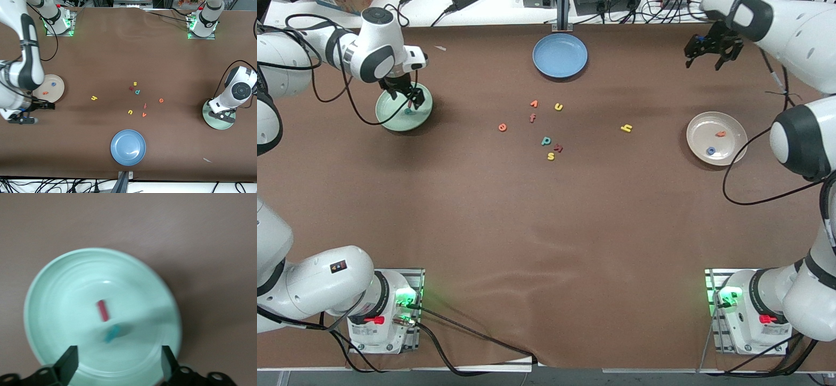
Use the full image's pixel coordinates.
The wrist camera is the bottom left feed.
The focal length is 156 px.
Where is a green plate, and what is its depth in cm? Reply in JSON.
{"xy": [60, 285], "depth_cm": 20.4}
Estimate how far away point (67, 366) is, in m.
0.12
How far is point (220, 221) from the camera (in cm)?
16.7
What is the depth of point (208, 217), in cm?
16.8
